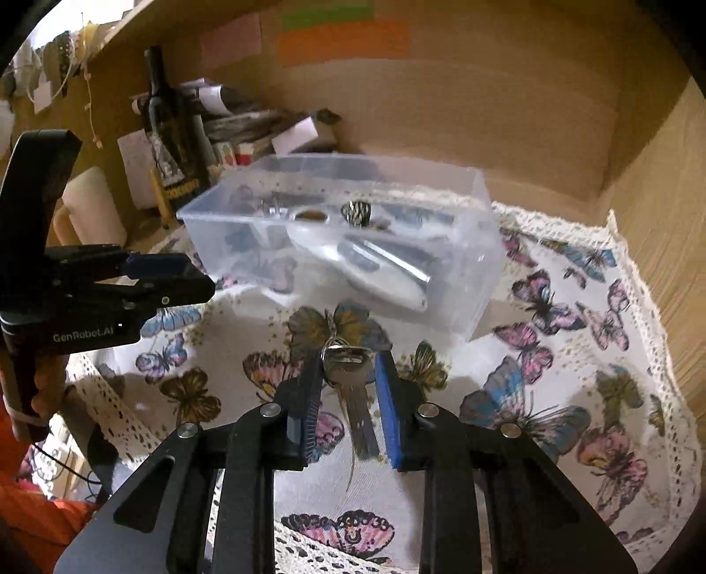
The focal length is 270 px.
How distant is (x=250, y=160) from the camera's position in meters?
0.340

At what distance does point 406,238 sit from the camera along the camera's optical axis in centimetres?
15.0

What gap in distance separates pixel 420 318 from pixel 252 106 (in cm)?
41.6

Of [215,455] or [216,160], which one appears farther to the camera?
[216,160]

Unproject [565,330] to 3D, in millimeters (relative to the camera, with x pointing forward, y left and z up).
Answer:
(176, -187, -32)

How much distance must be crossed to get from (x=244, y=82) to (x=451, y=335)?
1.642 feet

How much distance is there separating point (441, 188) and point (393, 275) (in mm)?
164

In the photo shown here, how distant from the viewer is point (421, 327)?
7.60 inches

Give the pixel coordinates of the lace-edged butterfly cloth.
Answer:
(573, 353)

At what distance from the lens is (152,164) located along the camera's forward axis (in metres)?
0.339

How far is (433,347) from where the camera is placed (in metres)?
0.181

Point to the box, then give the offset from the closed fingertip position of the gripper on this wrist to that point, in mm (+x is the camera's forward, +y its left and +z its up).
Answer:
(480, 282), offset (19, -79, 43)

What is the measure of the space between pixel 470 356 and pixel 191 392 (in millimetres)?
198

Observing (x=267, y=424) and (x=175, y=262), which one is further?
(x=175, y=262)

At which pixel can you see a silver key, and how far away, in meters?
(348, 375), 0.112 meters

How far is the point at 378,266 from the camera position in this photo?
6.80 inches

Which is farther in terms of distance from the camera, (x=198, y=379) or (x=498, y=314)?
(x=498, y=314)

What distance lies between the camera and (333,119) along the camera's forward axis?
358 mm

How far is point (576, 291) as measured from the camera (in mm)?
204

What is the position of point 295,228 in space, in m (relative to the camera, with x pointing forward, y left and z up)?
(0.173, 0.033, 0.042)
